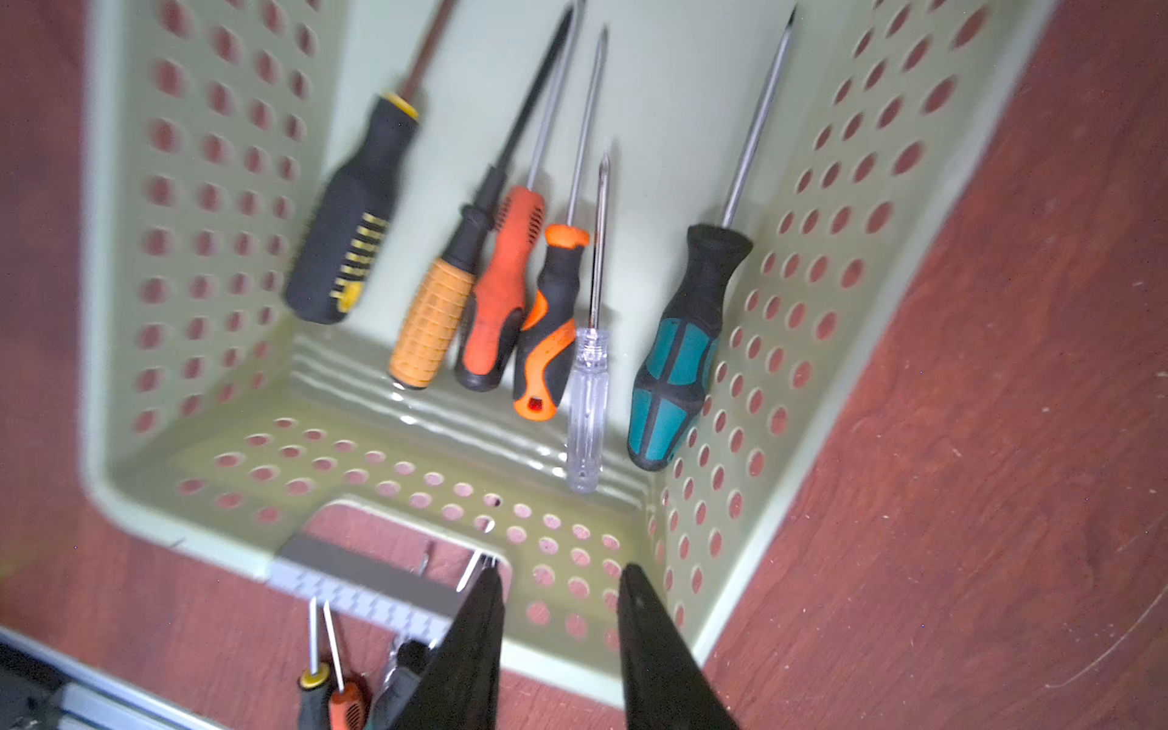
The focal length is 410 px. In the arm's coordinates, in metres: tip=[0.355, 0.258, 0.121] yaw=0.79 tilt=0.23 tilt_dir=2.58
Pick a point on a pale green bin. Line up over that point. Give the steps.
Pale green bin: pixel (233, 89)
Where the gripper would land: (569, 411)
Gap right in the image ≈ -0.112 m
Gap up in the image ≈ 0.121 m
Image right, in the arm's axes = (cos(yaw), sin(yaw)) = (cos(0.79), sin(0.79)) = (0.704, 0.710)
Image up, in the arm's axes = (-sin(yaw), cos(yaw)) = (-0.710, 0.704)
Move = gap right × image right + gap up × image up = -0.112 × (0.704, 0.710) + 0.121 × (-0.710, 0.704) = (-0.165, 0.006) m
New position = tip + move = (0.355, 0.258) + (-0.165, 0.006) = (0.190, 0.264) m
Distance to move = √((-0.165)² + 0.006²) = 0.165 m
Already lined up (within 0.02 m)? 0.165 ≥ 0.02, so no
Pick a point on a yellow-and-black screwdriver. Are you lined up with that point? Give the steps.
Yellow-and-black screwdriver: pixel (347, 232)
Where the gripper would land: (569, 411)
Gap right in the image ≈ -0.090 m
Gap up in the image ≈ 0.078 m
Image right, in the arm's axes = (cos(yaw), sin(yaw)) = (cos(0.79), sin(0.79)) = (0.704, 0.710)
Image up, in the arm's axes = (-sin(yaw), cos(yaw)) = (-0.710, 0.704)
Move = gap right × image right + gap up × image up = -0.090 × (0.704, 0.710) + 0.078 × (-0.710, 0.704) = (-0.119, -0.009) m
New position = tip + move = (0.355, 0.258) + (-0.119, -0.009) = (0.236, 0.249) m
Distance to move = √((-0.119)² + (-0.009)²) = 0.119 m
Lined up (within 0.02 m)? 0.119 ≥ 0.02, so no
